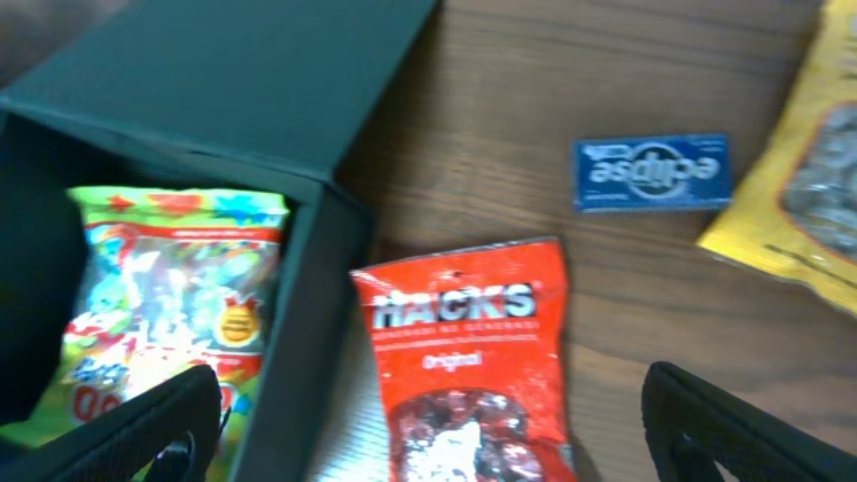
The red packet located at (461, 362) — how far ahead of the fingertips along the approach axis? Roughly 10.2 centimetres
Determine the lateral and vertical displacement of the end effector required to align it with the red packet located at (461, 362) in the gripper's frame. 1.8 centimetres right, then 7.6 centimetres down
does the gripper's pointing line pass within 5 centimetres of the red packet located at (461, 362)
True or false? False
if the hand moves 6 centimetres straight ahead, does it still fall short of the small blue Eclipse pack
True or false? True
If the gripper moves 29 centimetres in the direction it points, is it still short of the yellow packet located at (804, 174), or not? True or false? False
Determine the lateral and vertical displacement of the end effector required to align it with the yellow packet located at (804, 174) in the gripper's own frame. 18.5 centimetres right, then 1.2 centimetres up
